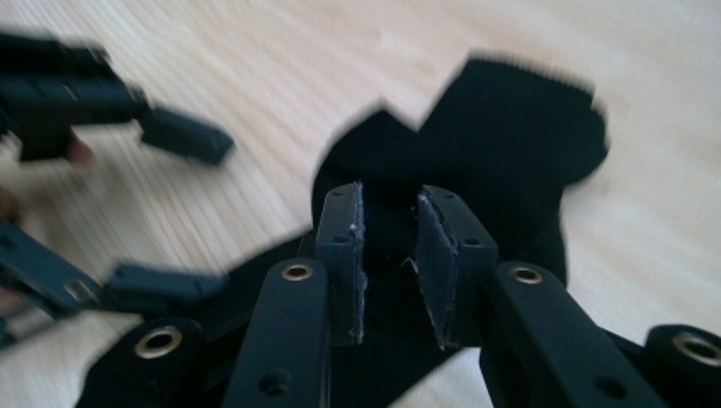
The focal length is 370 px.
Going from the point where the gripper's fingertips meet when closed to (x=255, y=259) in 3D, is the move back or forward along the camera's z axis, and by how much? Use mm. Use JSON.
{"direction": "forward", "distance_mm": 51}

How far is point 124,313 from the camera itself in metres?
0.130

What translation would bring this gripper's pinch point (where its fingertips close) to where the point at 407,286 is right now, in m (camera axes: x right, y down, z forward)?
(0.012, 0.029, 0.048)

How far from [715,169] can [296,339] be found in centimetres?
23.4

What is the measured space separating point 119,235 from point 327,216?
0.140m

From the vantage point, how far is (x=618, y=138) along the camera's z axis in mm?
198

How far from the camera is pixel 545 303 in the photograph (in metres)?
0.062

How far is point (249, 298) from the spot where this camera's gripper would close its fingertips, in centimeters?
7.0

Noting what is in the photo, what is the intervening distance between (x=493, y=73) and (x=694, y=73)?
0.126m

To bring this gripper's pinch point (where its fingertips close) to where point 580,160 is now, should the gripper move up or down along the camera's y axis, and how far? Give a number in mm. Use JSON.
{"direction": "up", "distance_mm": 28}

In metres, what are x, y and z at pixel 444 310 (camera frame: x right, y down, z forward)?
(0.018, 0.022, 0.078)

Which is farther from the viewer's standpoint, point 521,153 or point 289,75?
point 289,75

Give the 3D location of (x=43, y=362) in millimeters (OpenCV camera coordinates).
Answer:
(-125, 63, 145)

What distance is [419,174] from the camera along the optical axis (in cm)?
17.9

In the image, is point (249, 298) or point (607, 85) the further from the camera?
point (607, 85)

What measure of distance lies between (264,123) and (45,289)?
13.0 cm

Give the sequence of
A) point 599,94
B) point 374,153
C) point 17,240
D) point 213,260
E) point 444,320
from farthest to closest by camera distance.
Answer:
1. point 599,94
2. point 374,153
3. point 213,260
4. point 17,240
5. point 444,320

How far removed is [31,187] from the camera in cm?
19.0

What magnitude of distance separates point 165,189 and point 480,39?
0.213m

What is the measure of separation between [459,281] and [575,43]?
23.9cm

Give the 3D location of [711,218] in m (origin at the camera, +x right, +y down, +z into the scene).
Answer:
(0.165, 0.007, 0.173)

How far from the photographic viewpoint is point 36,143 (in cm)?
15.5

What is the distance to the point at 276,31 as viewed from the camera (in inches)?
9.98

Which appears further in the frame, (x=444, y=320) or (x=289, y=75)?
(x=289, y=75)

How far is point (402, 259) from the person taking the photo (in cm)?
16.6

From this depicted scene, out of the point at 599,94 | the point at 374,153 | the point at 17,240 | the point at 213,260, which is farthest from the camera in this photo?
the point at 599,94

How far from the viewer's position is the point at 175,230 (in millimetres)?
176
